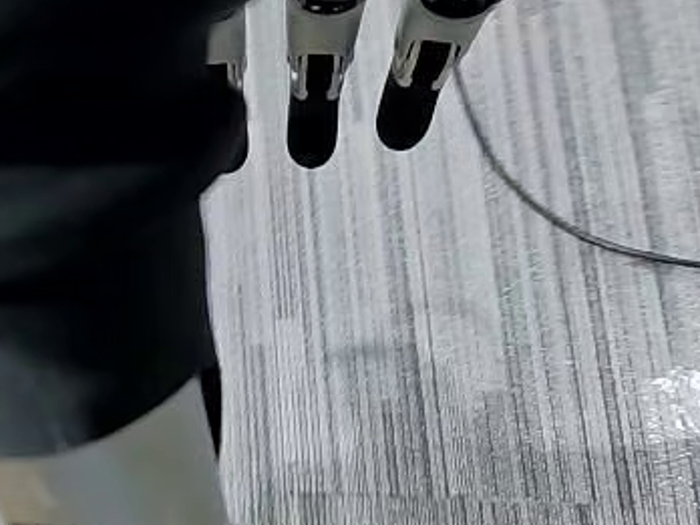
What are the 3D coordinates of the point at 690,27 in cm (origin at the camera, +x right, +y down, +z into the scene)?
(32.3, -22.6, 61.7)

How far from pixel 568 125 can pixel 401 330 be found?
0.27 meters

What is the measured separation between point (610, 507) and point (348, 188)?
1.309 feet

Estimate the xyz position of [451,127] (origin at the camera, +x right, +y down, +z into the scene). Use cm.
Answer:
(10.8, -14.7, 67.0)

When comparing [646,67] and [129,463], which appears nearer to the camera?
[129,463]

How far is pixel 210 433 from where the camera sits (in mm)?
77

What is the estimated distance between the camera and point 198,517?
3.04 inches

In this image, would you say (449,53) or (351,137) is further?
(351,137)

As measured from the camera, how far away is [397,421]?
0.64 m

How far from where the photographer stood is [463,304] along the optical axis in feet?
2.07

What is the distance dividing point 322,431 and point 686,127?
46.8cm

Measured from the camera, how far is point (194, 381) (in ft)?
0.23

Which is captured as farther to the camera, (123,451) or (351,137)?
(351,137)

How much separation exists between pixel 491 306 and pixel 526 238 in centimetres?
7.6

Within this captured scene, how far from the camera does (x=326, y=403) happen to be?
0.66 metres

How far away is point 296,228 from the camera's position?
27.55 inches

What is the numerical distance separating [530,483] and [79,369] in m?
0.60

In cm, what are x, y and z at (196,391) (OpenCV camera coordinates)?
(-1.8, 1.5, 7.0)

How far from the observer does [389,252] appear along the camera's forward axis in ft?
2.17

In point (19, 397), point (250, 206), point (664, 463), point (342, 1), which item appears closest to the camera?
point (19, 397)

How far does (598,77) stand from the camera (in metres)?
0.64

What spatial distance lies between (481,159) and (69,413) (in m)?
0.63

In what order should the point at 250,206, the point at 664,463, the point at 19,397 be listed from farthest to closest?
the point at 250,206, the point at 664,463, the point at 19,397
